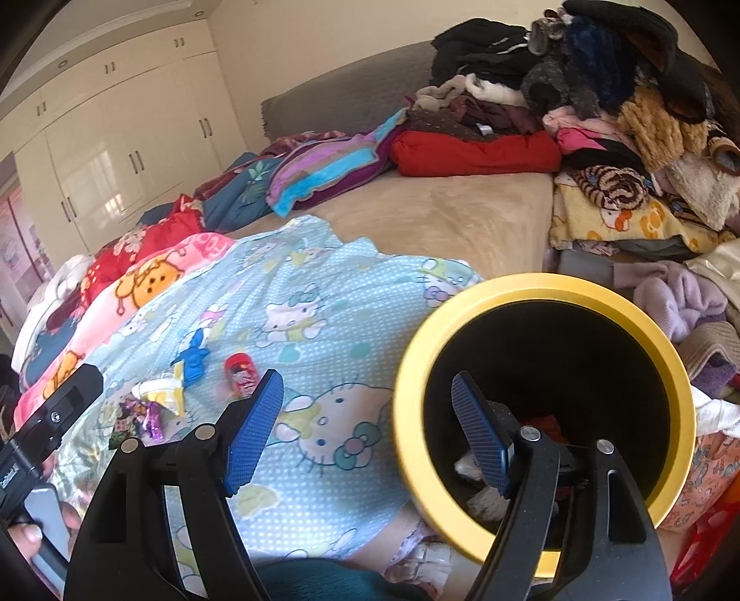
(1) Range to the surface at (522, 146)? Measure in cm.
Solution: 61.7 cm.
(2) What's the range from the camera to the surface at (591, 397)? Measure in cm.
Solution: 24.9 cm.
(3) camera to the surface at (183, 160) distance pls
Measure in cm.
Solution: 211.8 cm.
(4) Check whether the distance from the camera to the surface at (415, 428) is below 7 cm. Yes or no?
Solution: No.
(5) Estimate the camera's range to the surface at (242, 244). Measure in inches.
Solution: 24.8 in.
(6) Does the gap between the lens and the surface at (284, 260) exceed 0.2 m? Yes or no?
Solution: Yes.
